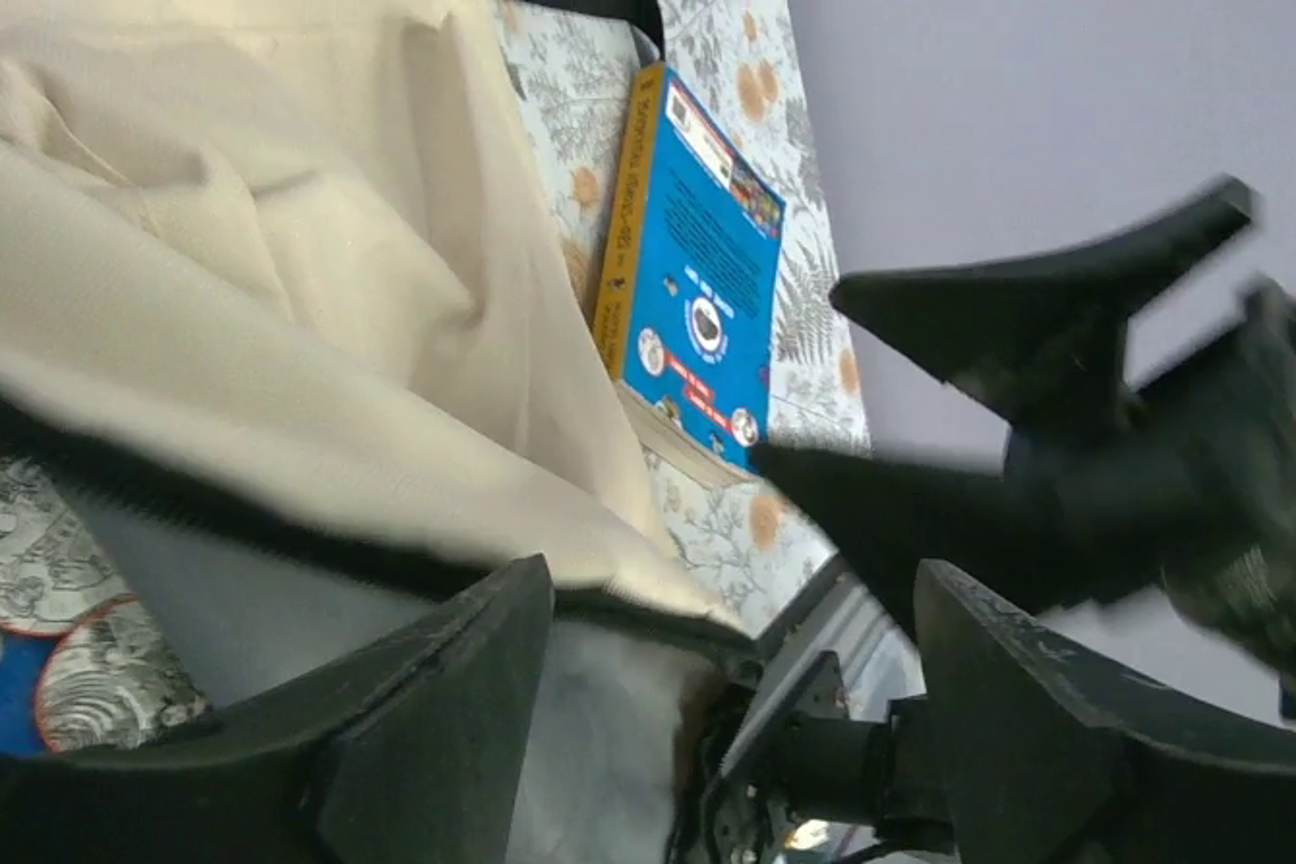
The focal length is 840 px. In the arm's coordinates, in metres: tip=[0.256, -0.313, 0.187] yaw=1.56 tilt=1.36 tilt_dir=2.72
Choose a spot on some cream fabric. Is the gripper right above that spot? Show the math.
Cream fabric: at (242, 261)
Going straight down, the gripper lands at: (389, 598)
Gap right in the image ≈ -0.041 m
Gap up in the image ≈ 0.069 m
Image right, in the arm's axes = (cos(yaw), sin(yaw)) = (cos(1.56), sin(1.56)) = (0.011, 1.000)
Image up, in the arm's axes = (-sin(yaw), cos(yaw)) = (-1.000, 0.011)
Move = gap right × image right + gap up × image up = -0.041 × (0.011, 1.000) + 0.069 × (-1.000, 0.011) = (-0.069, -0.040) m
Goal = tip + move = (0.256, -0.313) + (-0.069, -0.040) = (0.187, -0.353) m
Distance to move = √((-0.069)² + (-0.040)²) = 0.080 m
Lined up (within 0.02 m)? 0.080 ≥ 0.02, so no
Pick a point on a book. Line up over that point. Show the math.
Book: at (691, 252)
Going straight down, the gripper lands at: (389, 598)
Gap right in the image ≈ 0.212 m
Gap up in the image ≈ 0.204 m
Image right, in the arm's axes = (cos(yaw), sin(yaw)) = (cos(1.56), sin(1.56)) = (0.011, 1.000)
Image up, in the arm's axes = (-sin(yaw), cos(yaw)) = (-1.000, 0.011)
Move = gap right × image right + gap up × image up = 0.212 × (0.011, 1.000) + 0.204 × (-1.000, 0.011) = (-0.202, 0.214) m
Goal = tip + move = (0.256, -0.313) + (-0.202, 0.214) = (0.054, -0.099) m
Distance to move = √((-0.202)² + 0.214²) = 0.294 m
Lined up to begin with (within 0.02 m)? 0.294 ≥ 0.02, so no
